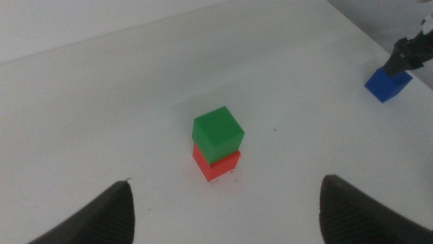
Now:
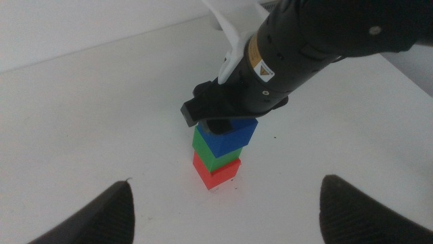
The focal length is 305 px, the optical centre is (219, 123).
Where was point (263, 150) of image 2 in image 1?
[263, 143]
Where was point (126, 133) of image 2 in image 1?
[125, 125]
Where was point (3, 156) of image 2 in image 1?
[2, 147]
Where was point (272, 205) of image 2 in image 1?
[271, 197]
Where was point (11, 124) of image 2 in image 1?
[10, 115]
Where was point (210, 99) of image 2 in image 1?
moved
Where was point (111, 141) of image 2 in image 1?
[111, 133]
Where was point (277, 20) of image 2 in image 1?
moved
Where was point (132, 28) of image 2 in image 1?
[132, 20]
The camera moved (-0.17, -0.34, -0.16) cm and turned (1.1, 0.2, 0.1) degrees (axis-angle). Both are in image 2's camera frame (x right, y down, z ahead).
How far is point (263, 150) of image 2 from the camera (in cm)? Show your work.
In image 1: (263, 143)
Lens distortion: small
Without the rotation = (263, 143) rotated by (-1.1, -0.2, -0.1) degrees = (262, 149)
Shift in x = 262 - 263 = -1 px, too small to triangulate
Estimated depth ≈ 50.8 cm
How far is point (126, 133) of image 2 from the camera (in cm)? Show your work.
In image 1: (125, 125)
Lens distortion: small
Without the rotation = (125, 125) rotated by (-1.1, -0.2, -0.1) degrees = (124, 131)
Shift in x = 124 - 126 = -2 px, too small to triangulate
Estimated depth ≈ 50.1 cm
